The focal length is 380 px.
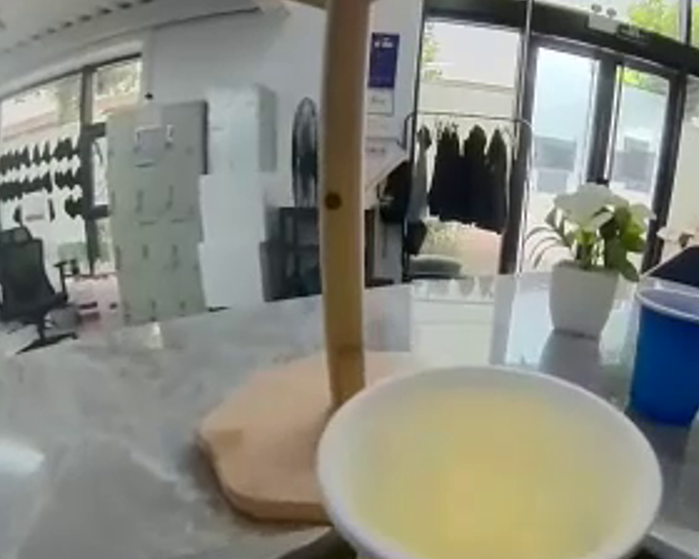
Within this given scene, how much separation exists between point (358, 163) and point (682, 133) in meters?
4.591

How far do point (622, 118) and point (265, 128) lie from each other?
3311 mm

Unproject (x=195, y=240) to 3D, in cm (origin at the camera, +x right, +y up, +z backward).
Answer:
(-121.1, 31.5, -311.3)

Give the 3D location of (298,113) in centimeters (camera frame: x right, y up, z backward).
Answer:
(-35.1, 103.2, -242.1)

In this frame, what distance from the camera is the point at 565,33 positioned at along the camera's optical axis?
292.9 centimetres

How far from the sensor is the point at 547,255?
3464 mm

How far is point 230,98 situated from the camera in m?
2.985

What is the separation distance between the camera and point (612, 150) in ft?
10.217

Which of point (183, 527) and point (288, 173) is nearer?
point (183, 527)

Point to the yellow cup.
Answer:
[488,520]

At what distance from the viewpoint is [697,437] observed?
0.148 m

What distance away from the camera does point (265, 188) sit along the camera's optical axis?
9.867 ft

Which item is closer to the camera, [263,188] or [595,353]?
[595,353]

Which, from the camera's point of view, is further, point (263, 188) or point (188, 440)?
point (263, 188)

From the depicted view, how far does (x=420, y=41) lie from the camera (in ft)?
9.829

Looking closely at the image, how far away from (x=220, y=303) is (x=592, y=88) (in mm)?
3884

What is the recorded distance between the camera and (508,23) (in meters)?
3.014

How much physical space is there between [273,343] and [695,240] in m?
3.933
